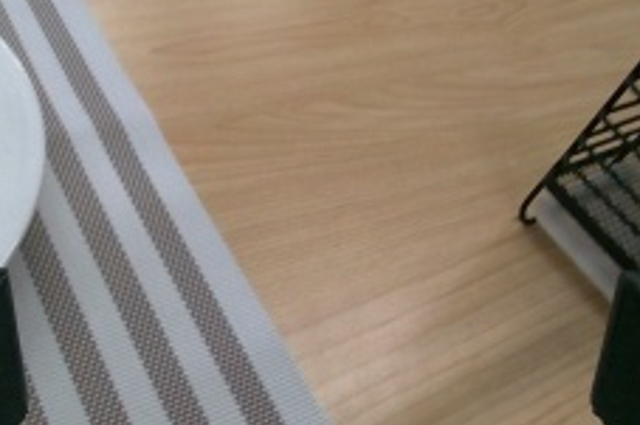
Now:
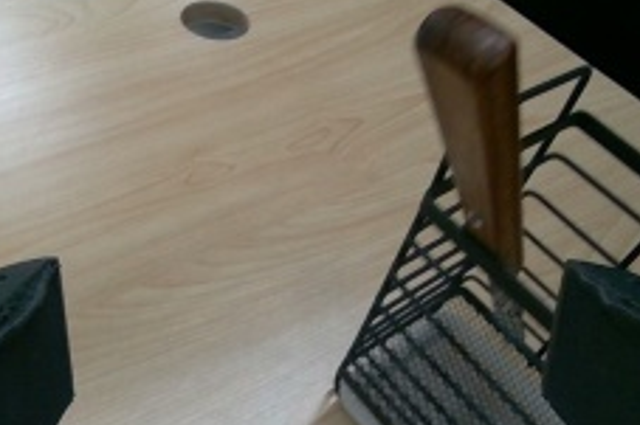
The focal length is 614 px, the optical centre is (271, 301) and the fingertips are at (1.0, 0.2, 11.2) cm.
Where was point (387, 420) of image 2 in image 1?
[596, 234]
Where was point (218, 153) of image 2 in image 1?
[393, 6]
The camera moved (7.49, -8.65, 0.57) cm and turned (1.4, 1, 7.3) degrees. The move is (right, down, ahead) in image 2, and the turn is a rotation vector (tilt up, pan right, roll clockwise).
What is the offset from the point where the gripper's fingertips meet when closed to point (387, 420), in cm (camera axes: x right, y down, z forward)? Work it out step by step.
In image 1: (596, 234)
Lens distortion: small
Without the rotation = (596, 234) rotated by (-1.4, -1, -7.3) degrees = (571, 210)
Shift in y = 210 - 420 = -210 px
Pixels from centre = 210 - 301 = -91 px
Depth = (focal length × move down - pixels from centre × move ahead) / shift = (614 × (-8.65) - (-91) × 0.57) / (-210) = (-5311.1 - (-51.87)) / (-210) = -5259.23 / (-210) = 25.0 cm
Right of the camera = (x - centre x) × depth / focal length = (387 - 271) × 25.0 / 614 = 4.7 cm
Down from the camera = (y - centre y) × depth / focal length = (420 - 301) × 25.0 / 614 = 4.8 cm
Offset = (right, down, depth) - fingertips = (4.7, 4.8, 25.0) - (1.0, 0.2, 11.2) = (3.7, 4.6, 13.8) cm
If I closed now, would that point be between the fingertips? no
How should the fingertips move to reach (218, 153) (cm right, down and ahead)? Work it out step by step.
In image 1: (393, 6)
Lens distortion: small
Without the rotation = (393, 6) rotated by (-1.4, -1, -7.3) degrees = (344, 13)
Shift in y = 13 - 153 = -140 px
Pixels from centre = 13 - 301 = -288 px
Depth = (focal length × move down - pixels from centre × move ahead) / shift = (614 × (-8.65) - (-288) × 0.57) / (-140) = (-5311.1 - (-164.16)) / (-140) = -5146.94 / (-140) = 36.8 cm
Right of the camera = (x - centre x) × depth / focal length = (218 - 271) × 36.8 / 614 = -3.2 cm
Down from the camera = (y - centre y) × depth / focal length = (153 - 301) × 36.8 / 614 = -8.9 cm
Offset = (right, down, depth) - fingertips = (-3.2, -8.9, 36.8) - (1.0, 0.2, 11.2) = (-4.2, -9.1, 25.6) cm
If I closed now, would that point be between the fingertips? no
